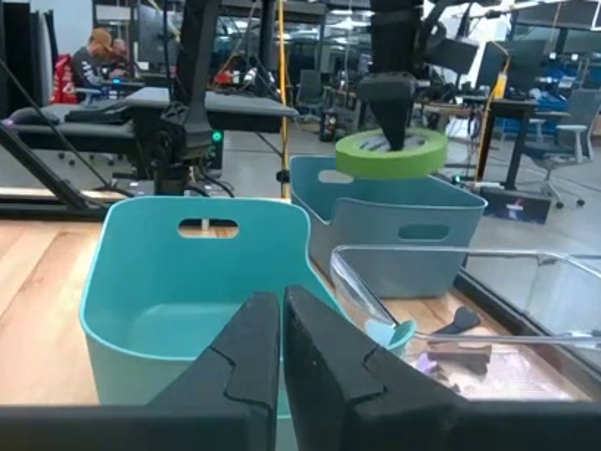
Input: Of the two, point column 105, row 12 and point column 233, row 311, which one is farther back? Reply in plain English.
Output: Point column 105, row 12 is the more distant one.
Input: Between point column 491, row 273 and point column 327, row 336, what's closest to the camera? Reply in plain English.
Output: That would be point column 327, row 336.
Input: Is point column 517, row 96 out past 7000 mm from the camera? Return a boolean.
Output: False
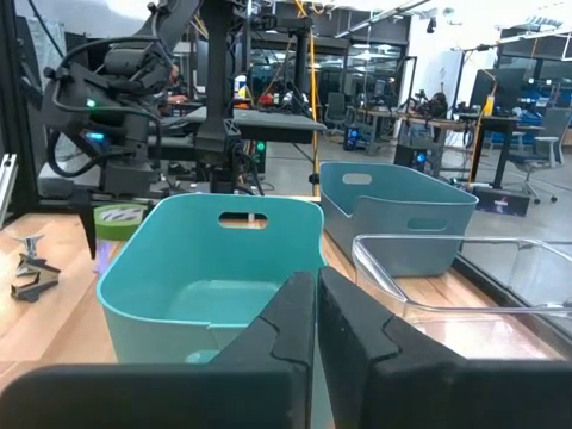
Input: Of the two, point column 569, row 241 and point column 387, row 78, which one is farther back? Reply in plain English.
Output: Point column 387, row 78 is the more distant one.
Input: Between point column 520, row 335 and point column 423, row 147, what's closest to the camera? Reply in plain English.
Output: That would be point column 520, row 335.
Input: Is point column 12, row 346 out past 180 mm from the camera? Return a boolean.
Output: True
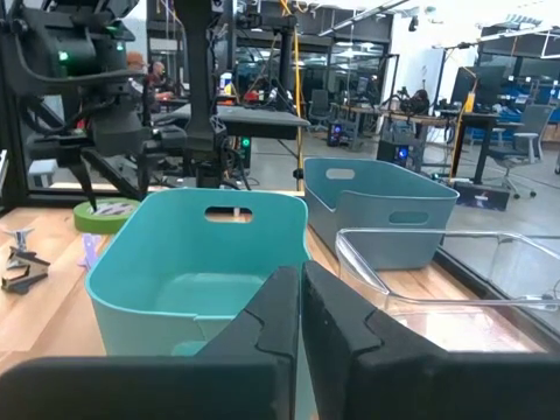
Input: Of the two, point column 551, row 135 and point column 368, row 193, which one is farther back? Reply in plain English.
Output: Point column 551, row 135 is the more distant one.
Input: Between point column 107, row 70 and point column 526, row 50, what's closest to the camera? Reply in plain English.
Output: That would be point column 107, row 70.
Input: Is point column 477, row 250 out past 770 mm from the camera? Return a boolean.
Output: False
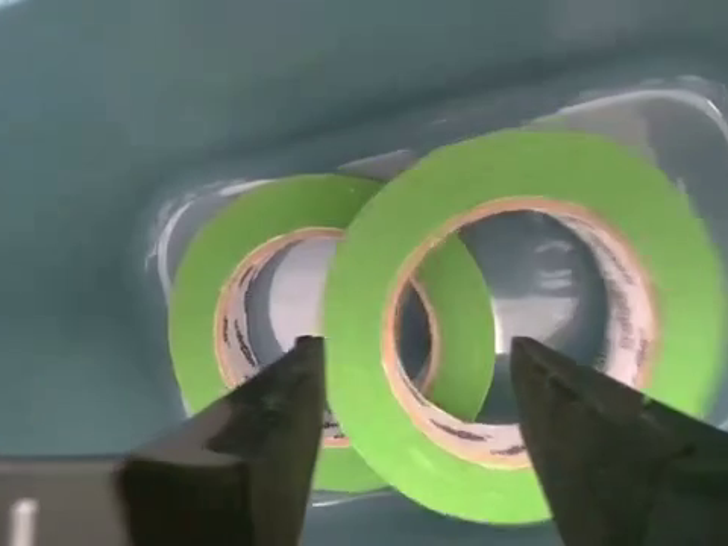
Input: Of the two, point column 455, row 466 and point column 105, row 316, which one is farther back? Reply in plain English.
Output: Point column 105, row 316 is the more distant one.
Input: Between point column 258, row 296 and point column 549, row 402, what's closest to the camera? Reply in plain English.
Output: That would be point column 549, row 402.
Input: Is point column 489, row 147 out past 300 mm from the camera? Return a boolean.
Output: False
